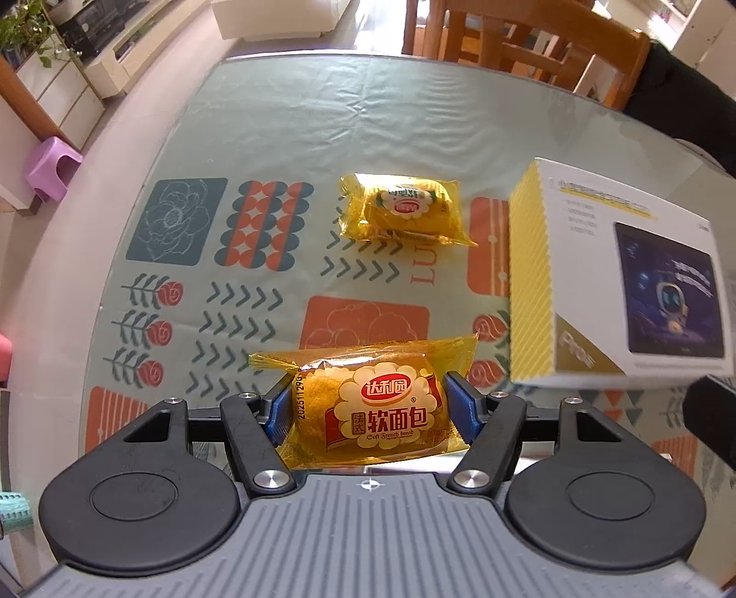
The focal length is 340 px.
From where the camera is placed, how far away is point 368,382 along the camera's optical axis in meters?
0.121

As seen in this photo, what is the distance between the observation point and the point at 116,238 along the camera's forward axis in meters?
1.147

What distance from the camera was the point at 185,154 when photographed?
1.087ft

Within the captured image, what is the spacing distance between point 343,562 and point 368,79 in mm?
449

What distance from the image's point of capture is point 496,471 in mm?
62

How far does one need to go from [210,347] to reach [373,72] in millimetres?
373

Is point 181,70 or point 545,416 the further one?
point 181,70

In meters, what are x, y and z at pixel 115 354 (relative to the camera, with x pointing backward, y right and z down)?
(-0.262, -0.251, 0.057)

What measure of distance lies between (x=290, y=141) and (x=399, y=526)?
0.362 metres

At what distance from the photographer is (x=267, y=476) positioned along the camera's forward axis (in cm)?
6.1

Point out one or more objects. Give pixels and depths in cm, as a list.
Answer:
- table [285, 120]: 34.3 cm

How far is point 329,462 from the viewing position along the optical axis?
11.4 cm

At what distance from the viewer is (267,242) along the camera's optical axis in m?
0.296

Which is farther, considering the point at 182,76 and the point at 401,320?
the point at 182,76

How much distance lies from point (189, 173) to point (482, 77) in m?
0.387

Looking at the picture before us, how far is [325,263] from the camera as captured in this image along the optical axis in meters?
0.290

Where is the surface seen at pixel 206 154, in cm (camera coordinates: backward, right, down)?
(-33.0, -18.6, -15.9)

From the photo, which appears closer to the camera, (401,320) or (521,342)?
(521,342)
